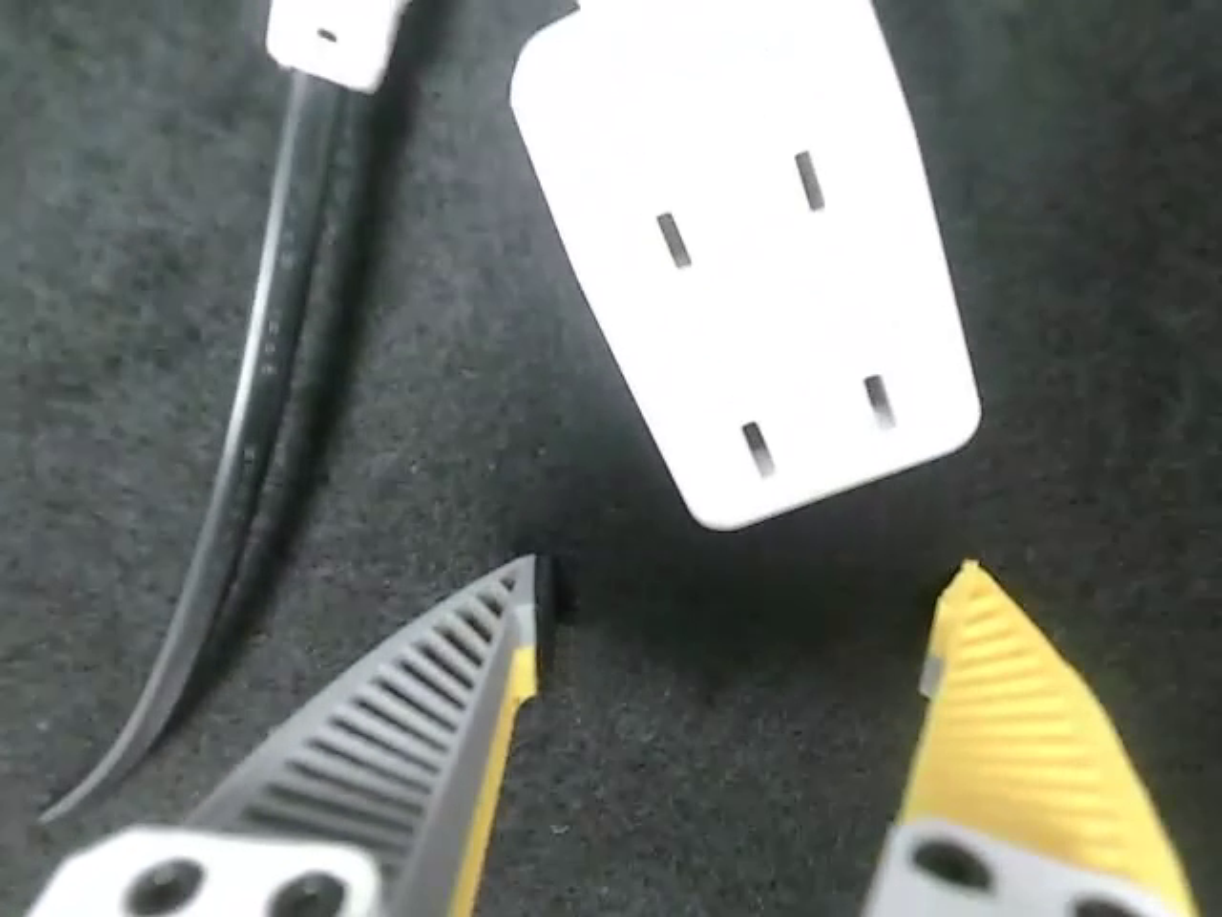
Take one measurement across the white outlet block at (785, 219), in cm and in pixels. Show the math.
True span ≈ 3.0 cm
Opposite edges: (585, 292), (924, 170)
Span in pixels = √((924 − 585)² + (292 − 170)²) = 360 px
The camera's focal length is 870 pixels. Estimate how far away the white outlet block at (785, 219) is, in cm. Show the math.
Distance from the camera = focal length × true span / span in pixels = 870 × 3.0 / 360 = 7.2 cm
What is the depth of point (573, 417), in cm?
10.3
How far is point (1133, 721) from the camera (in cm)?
12.6
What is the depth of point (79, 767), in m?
0.132
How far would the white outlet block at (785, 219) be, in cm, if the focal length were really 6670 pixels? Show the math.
Distance from the camera = focal length × true span / span in pixels = 6670 × 3.0 / 360 = 55.6 cm
